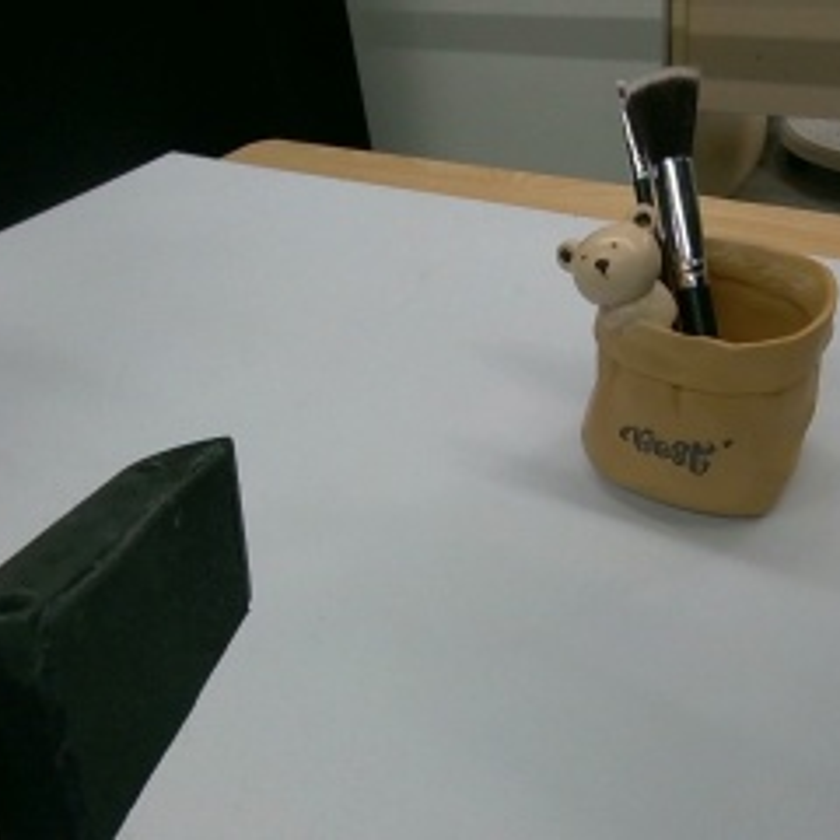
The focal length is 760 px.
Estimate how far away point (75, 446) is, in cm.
34.7
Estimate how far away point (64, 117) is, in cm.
124.5
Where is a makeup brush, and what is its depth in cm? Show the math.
Location: (659, 110)
Edge pixels: (660, 71), (676, 298)
Size in the image = √((676 − 660)² + (298 − 71)²) = 228 px
Real size ≈ 7.8 cm
Depth = focal length × real size / size in the image = 760 × 7.8 / 228 = 26.0 cm
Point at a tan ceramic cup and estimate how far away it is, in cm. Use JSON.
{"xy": [701, 411], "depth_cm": 24.1}
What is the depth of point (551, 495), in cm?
29.0
